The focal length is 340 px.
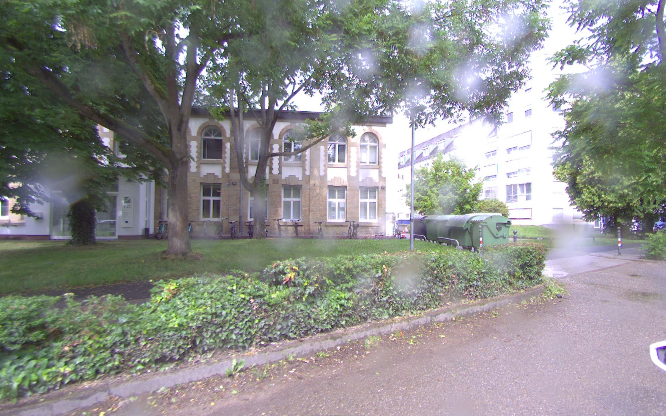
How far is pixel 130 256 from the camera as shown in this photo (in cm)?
808

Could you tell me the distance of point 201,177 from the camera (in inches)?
827

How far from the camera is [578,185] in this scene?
26.9m

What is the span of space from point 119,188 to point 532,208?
42165mm

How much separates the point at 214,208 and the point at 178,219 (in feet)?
58.4

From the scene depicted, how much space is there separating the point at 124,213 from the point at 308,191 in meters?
10.4

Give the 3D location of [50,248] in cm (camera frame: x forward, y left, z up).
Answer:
(1037, 864, -111)

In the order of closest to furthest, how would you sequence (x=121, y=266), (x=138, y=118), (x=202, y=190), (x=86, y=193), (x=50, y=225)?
1. (x=121, y=266)
2. (x=86, y=193)
3. (x=138, y=118)
4. (x=50, y=225)
5. (x=202, y=190)

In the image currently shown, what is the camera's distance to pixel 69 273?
6.26m

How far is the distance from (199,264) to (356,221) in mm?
15539

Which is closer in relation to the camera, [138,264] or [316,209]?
[138,264]

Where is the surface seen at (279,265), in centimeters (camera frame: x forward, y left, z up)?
(790, 130, -122)

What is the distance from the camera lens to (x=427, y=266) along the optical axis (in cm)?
474

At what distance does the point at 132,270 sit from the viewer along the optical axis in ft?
21.7

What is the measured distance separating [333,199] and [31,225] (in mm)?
16552

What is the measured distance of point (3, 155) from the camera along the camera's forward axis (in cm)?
890

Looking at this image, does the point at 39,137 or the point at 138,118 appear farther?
the point at 138,118

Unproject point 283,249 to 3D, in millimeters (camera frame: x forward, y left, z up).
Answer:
(10940, 1664, -1195)

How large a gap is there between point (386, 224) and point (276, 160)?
26.6 feet

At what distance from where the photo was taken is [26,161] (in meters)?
8.91

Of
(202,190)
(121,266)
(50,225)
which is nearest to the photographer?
(121,266)

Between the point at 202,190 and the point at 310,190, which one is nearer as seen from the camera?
the point at 310,190

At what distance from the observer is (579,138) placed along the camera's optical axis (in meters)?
12.9
